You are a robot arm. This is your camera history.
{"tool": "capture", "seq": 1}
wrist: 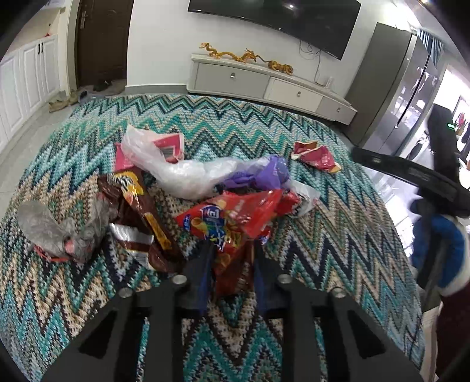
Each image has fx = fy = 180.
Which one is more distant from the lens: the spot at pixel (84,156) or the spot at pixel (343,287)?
the spot at pixel (84,156)
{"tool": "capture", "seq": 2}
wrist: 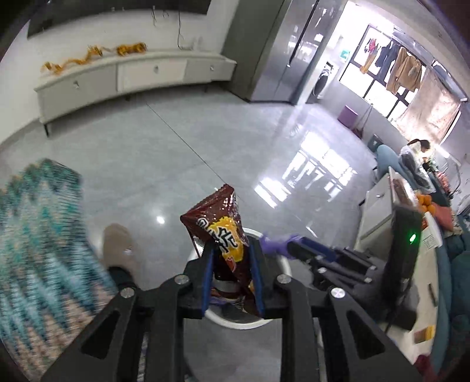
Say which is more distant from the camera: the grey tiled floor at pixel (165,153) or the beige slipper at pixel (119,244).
the grey tiled floor
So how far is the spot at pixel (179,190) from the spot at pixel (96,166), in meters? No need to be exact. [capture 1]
approx. 0.12m
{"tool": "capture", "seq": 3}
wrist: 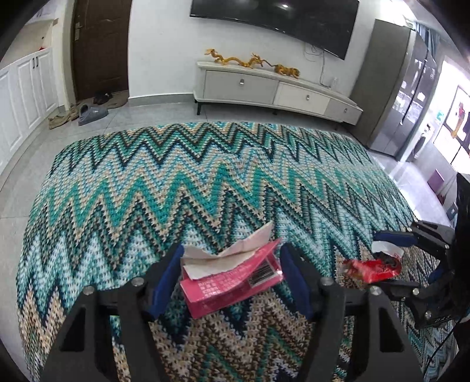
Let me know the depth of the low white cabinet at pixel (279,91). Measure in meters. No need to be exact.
approx. 1.28m
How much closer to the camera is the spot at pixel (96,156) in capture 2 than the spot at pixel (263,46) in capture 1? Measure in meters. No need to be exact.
0.40m
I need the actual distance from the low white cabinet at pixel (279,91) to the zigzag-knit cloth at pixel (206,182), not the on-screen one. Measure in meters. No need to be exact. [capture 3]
approx. 1.46m
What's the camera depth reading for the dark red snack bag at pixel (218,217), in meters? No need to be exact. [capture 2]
approx. 0.13m
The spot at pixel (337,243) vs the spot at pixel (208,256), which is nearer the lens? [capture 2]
the spot at pixel (208,256)
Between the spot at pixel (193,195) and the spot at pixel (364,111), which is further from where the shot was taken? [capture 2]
the spot at pixel (364,111)
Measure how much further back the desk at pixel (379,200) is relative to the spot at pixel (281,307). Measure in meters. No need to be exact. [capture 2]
approx. 0.75m
